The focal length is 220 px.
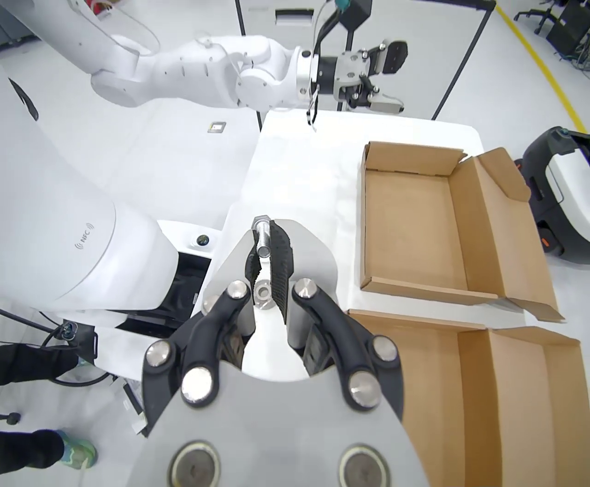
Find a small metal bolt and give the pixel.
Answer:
(262, 239)

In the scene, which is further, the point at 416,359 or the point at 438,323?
the point at 416,359

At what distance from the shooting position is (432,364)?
35.1 cm

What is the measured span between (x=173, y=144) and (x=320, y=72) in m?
1.566

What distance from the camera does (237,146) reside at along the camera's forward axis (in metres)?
1.469

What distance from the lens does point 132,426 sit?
35.18 inches

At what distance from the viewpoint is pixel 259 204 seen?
20.30 inches

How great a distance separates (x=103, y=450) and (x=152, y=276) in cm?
107.8

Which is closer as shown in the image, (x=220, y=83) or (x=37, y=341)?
(x=220, y=83)

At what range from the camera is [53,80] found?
214.6cm

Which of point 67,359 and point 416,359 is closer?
point 416,359

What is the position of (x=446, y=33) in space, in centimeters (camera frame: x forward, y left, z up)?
(55.7, -46.9, 57.8)

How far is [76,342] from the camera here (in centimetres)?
75.5

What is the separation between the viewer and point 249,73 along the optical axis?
341 millimetres

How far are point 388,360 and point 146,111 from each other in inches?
94.08

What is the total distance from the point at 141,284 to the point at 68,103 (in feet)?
9.014

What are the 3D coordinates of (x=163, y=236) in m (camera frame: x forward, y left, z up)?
(0.458, 0.247, 0.002)

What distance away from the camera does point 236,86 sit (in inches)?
14.50
